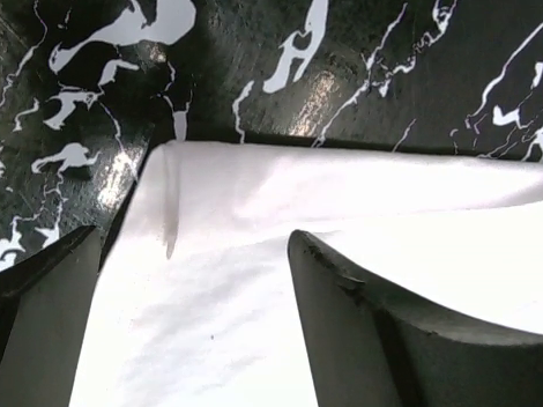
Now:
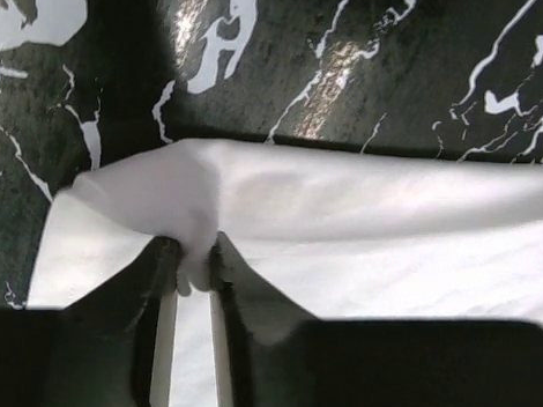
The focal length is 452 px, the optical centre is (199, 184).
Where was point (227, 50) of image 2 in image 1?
[298, 58]
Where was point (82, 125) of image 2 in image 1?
[174, 113]
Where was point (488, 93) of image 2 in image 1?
[496, 107]
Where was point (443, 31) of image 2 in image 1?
[465, 54]
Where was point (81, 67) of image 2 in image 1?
[182, 64]
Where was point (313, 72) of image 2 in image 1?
[362, 81]
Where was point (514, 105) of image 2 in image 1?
[515, 119]
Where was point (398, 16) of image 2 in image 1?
[432, 39]
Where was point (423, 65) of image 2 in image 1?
[447, 81]
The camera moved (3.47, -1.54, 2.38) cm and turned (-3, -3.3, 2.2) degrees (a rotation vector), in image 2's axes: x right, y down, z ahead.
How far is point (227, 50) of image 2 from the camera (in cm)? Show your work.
Same point in image 1: (298, 58)
Lens distortion: small
With the camera's turn undone = (298, 58) rotated by (3, 3.3, -2.2) degrees = (322, 26)
Disparity in x = 322 - 227 = 95 px
Pixels from centre = 322 - 199 = 123 px
Depth = (focal length * move right - pixels from centre * move ahead) / disparity = (452 * 3.47 - 123 * 2.38) / 95 = (1568.44 - 292.74) / 95 = 1275.7 / 95 = 13.4 cm
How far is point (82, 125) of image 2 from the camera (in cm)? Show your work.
Same point in image 1: (174, 113)
Lens distortion: small
With the camera's turn undone = (174, 113) rotated by (3, 3.3, -2.2) degrees = (197, 89)
Disparity in x = 197 - 82 = 115 px
Pixels from centre = 197 - 199 = -2 px
Depth = (focal length * move right - pixels from centre * move ahead) / disparity = (452 * 3.47 - (-2) * 2.38) / 115 = (1568.44 - (-4.76)) / 115 = 1573.2 / 115 = 13.7 cm
